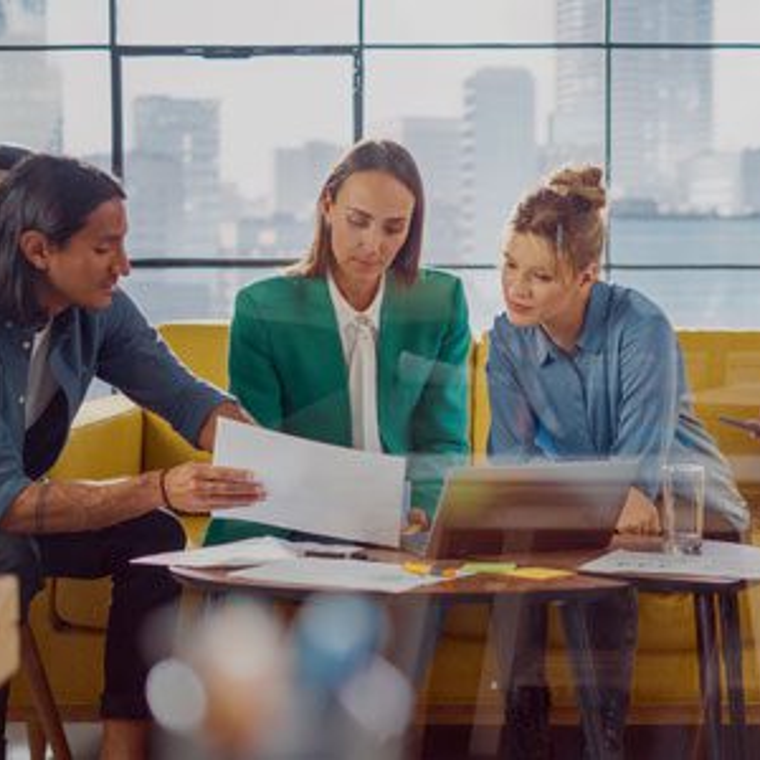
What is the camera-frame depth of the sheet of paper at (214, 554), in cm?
285.9
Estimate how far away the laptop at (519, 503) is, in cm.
294.9
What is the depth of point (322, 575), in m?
2.859
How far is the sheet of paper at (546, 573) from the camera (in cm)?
295.1
